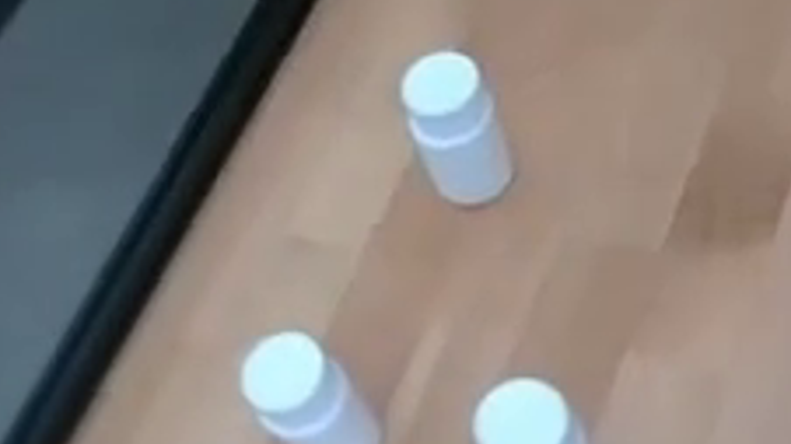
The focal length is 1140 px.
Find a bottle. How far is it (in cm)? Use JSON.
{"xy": [313, 414], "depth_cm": 46.0}
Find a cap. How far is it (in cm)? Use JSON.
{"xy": [446, 92], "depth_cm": 50.8}
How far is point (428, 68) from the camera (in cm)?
51.4
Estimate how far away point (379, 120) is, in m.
0.60
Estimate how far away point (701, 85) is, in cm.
56.9
